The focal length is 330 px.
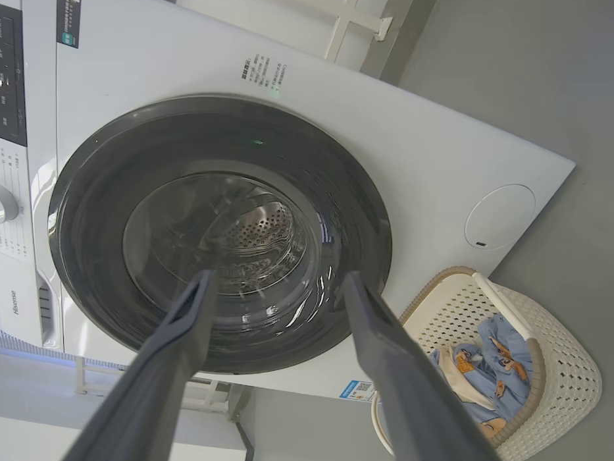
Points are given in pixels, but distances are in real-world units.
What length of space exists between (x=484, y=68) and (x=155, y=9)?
0.693m

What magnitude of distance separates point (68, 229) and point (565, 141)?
0.726m

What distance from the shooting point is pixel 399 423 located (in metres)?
0.070

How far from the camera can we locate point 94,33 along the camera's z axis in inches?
12.19

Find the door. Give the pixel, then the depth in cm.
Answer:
(95, 207), 38.0 cm

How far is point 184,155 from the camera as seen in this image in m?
0.365

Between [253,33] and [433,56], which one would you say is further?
[433,56]

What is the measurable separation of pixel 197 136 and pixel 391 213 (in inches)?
11.11

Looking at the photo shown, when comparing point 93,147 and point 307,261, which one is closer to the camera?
point 93,147

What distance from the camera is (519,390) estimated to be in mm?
418

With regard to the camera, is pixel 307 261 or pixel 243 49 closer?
pixel 243 49

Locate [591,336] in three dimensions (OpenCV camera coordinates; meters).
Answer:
(0.354, 0.132, 0.436)

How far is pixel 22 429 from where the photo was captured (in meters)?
1.032

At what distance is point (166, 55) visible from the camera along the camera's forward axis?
33.1 centimetres

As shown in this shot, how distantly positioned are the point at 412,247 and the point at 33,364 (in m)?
1.930

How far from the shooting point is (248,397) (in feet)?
5.604

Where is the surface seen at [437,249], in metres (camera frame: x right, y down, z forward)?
(0.197, 0.030, 0.525)

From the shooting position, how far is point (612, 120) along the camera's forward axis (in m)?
0.472
